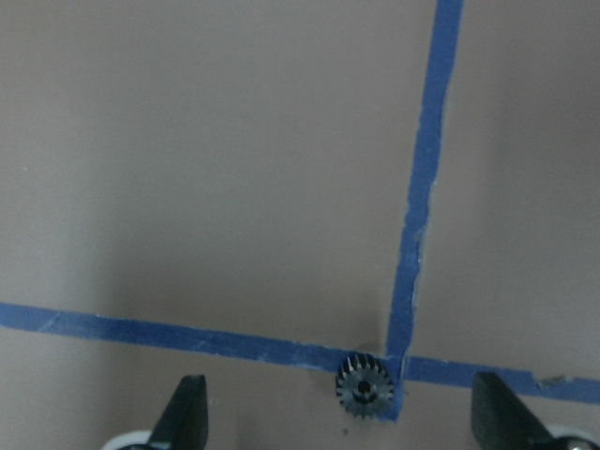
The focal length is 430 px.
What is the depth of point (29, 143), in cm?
17.0
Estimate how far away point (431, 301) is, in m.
0.171
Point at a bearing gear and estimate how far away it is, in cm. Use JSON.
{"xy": [363, 383], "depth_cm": 16.9}
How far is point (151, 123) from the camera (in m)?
0.168
